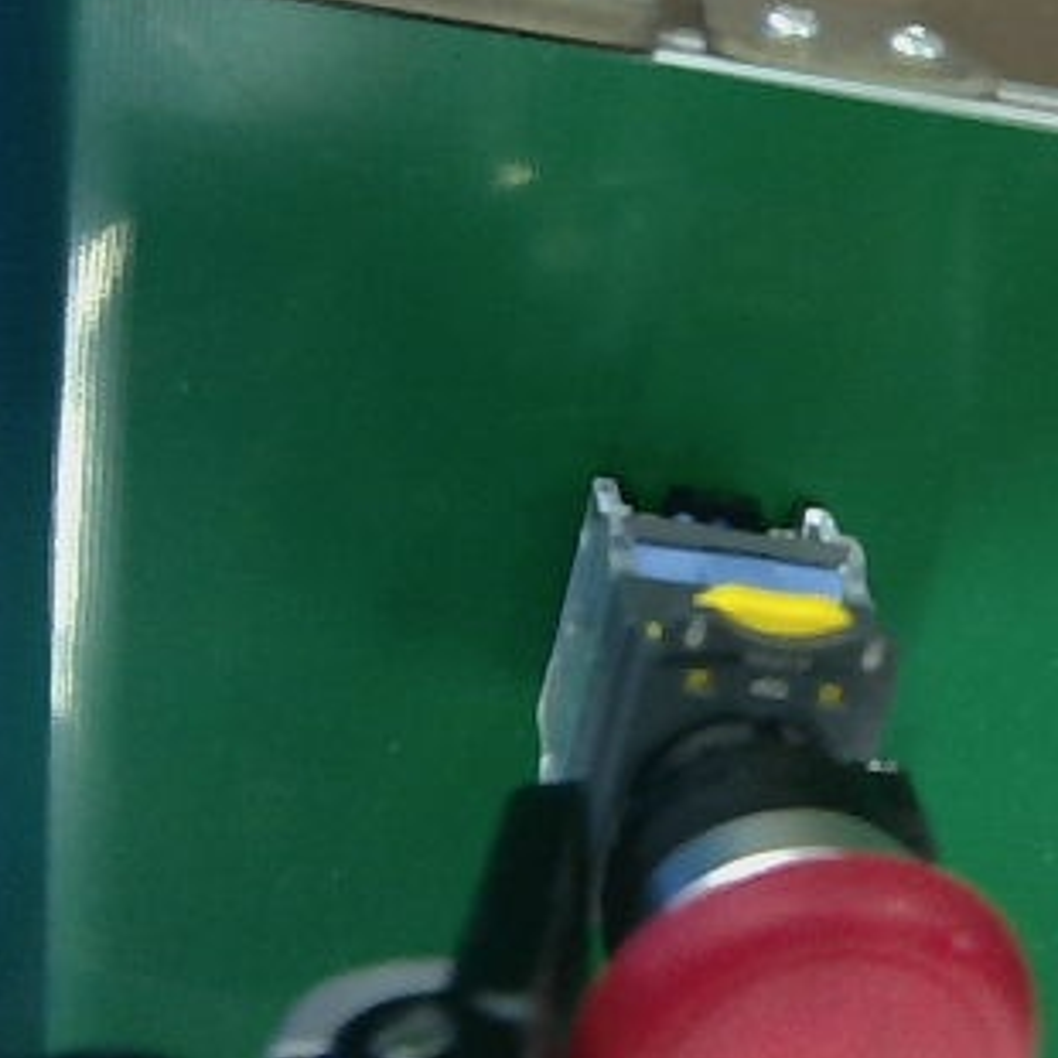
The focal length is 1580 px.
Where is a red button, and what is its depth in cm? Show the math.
Pixel: (837, 984)
Edges: (598, 984), (1032, 984)
Apparent size = 1032 - 598 = 434 px
True size ≈ 4.1 cm
Distance from the camera = focal length * true size / apparent size = 1580 * 4.1 / 434 = 14.9 cm
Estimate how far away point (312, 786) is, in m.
0.217
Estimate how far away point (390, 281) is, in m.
0.196
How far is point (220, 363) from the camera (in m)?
0.198
